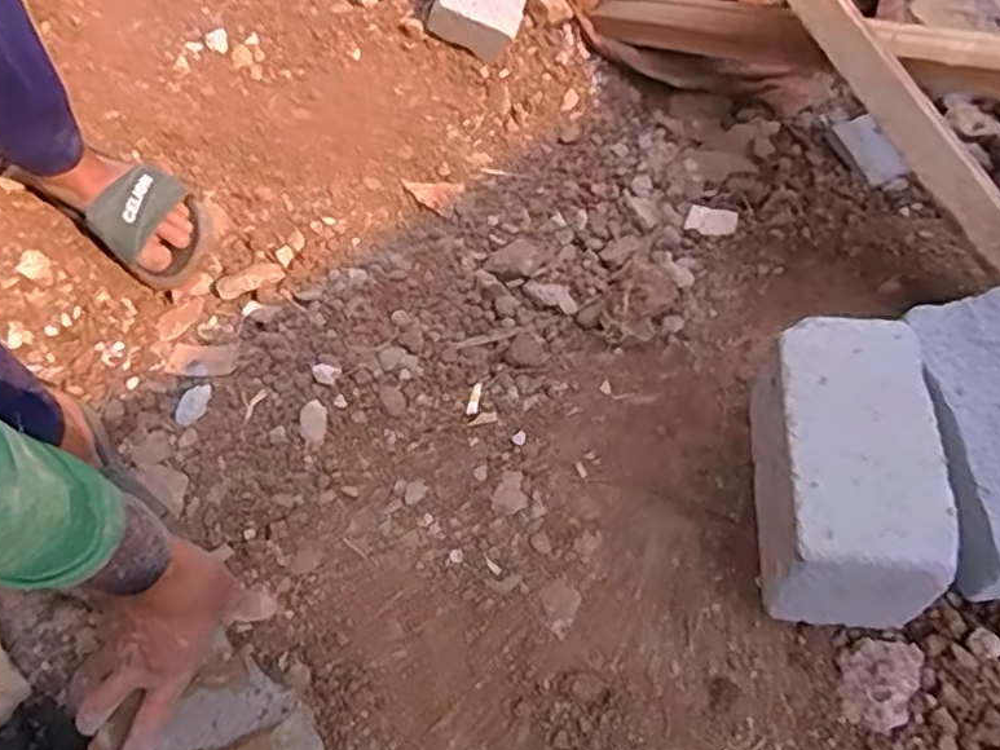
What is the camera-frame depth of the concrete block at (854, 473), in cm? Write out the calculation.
Edge pixels: (846, 317), (861, 629)
Physical size parallel to the image plane ≈ 23.8 cm
Size in the image = √((861 - 846)² + (629 - 317)²) = 312 px
Focal length ≈ 770 px
Depth = focal length × physical size / size in the image = 770 × 23.8 / 312 = 58.7 cm
